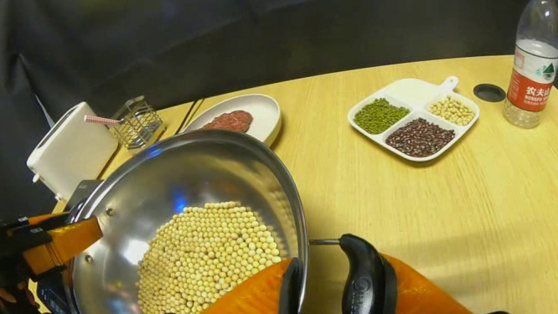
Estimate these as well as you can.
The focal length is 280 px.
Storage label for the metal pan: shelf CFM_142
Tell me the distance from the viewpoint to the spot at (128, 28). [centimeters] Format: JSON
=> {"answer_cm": 54.9}
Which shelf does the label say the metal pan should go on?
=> Shelf CFM_142
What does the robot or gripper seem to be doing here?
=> It seems to be handling a metal pan of beans, perhaps as part of a cooking task.
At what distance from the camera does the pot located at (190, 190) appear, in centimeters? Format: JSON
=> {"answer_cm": 26.9}
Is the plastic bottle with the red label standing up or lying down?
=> Standing upright
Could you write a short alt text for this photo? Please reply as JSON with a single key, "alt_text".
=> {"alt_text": "A metal pan of pale round beans held over a wooden table, with a white divided dish of beans and a plastic bottle nearby."}
